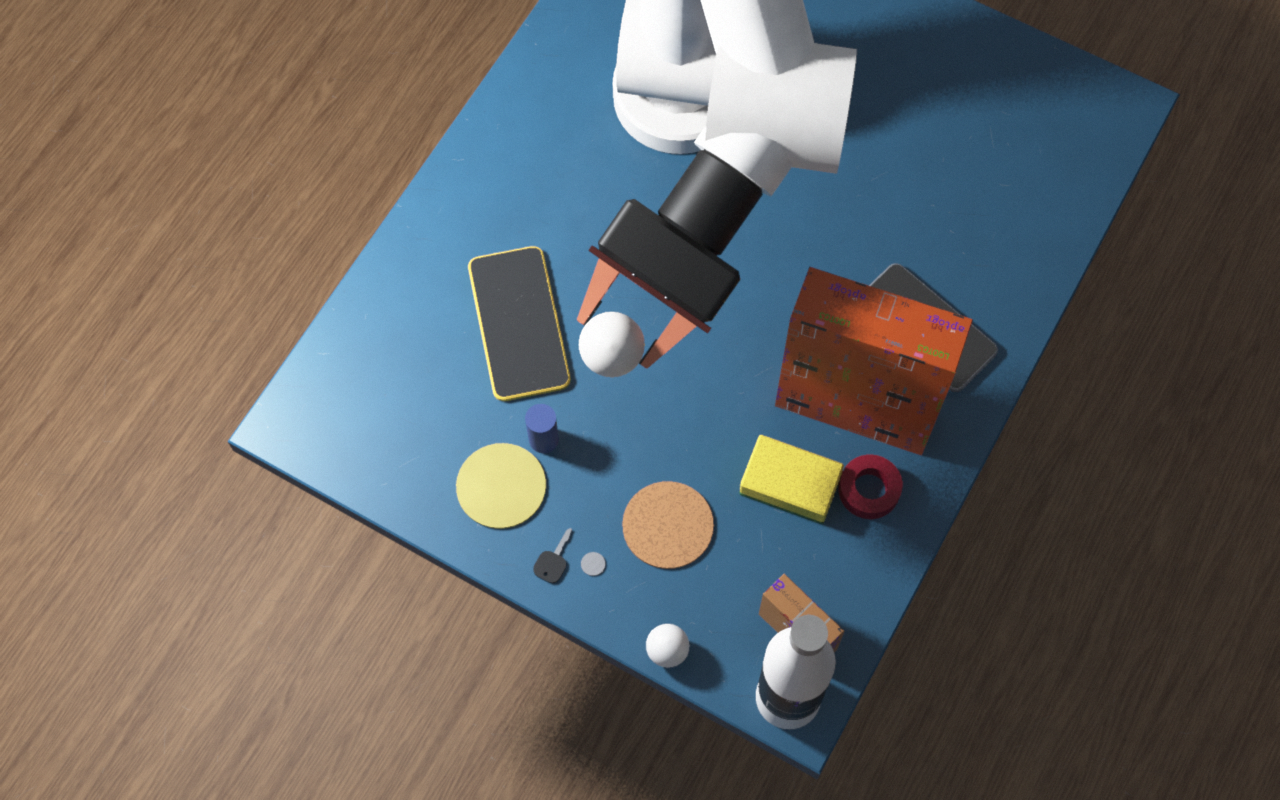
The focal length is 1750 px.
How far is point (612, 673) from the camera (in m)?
2.24
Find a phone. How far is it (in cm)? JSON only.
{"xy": [519, 324], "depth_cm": 175.7}
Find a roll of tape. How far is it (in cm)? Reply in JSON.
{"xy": [877, 470], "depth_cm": 168.8}
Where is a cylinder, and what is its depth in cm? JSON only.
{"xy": [542, 428], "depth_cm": 166.3}
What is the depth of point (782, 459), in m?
1.68
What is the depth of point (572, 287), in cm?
178.1
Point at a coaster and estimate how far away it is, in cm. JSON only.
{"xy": [667, 525], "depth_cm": 168.0}
